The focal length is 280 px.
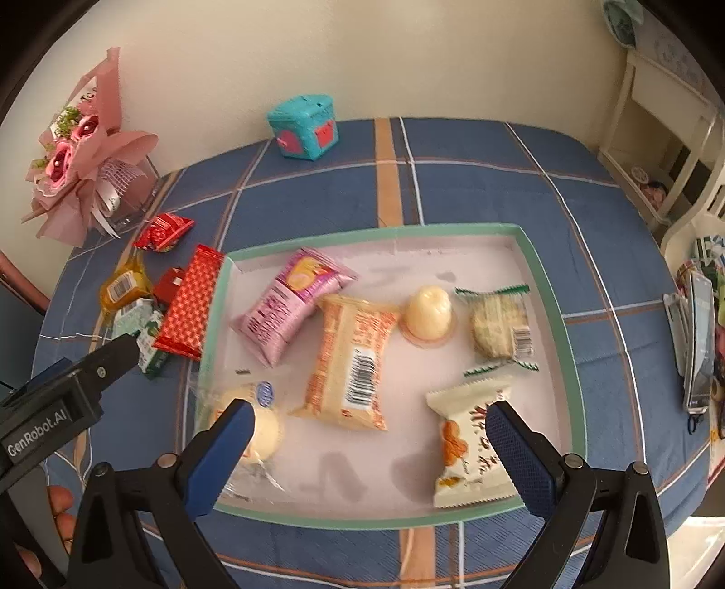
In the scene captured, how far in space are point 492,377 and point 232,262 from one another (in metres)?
0.263

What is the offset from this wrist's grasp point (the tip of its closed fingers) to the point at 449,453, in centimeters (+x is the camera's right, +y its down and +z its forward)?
(5.3, 5.2, 3.5)

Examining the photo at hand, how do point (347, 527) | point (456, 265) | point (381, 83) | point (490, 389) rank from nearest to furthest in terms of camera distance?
point (347, 527), point (490, 389), point (456, 265), point (381, 83)

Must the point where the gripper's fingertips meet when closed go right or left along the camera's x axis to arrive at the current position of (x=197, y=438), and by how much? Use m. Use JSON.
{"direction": "left", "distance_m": 0.056}

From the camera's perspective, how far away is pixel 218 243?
0.299 metres

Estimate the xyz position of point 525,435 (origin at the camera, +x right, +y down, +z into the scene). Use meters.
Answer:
(0.052, 0.038, 0.075)

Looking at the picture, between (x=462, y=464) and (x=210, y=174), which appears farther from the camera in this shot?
(x=210, y=174)

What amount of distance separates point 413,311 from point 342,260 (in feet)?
0.318

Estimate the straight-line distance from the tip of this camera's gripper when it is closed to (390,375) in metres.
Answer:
0.084

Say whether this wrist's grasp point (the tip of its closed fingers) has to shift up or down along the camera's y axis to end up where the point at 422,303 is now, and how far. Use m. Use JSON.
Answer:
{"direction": "up", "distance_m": 0.048}

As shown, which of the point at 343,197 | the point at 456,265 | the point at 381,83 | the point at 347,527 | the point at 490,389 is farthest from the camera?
the point at 381,83

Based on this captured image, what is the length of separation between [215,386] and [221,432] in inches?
4.99

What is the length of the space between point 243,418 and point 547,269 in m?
0.287

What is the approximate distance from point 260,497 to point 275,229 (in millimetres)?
271

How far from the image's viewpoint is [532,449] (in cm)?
6.9

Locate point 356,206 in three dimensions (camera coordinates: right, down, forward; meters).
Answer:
(-0.012, -0.126, 0.294)

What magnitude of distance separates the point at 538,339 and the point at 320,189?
293mm

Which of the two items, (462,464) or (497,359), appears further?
(497,359)

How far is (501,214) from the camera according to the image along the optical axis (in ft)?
0.893

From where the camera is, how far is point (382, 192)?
0.984 ft

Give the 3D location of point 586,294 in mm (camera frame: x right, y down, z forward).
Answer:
(226, -25, 221)

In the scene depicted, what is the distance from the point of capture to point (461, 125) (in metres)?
0.373

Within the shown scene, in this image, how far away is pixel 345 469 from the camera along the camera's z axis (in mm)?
184

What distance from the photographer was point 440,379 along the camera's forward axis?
205 millimetres

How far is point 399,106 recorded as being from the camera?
379mm

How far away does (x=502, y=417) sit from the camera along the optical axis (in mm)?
89

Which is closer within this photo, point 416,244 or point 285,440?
point 285,440
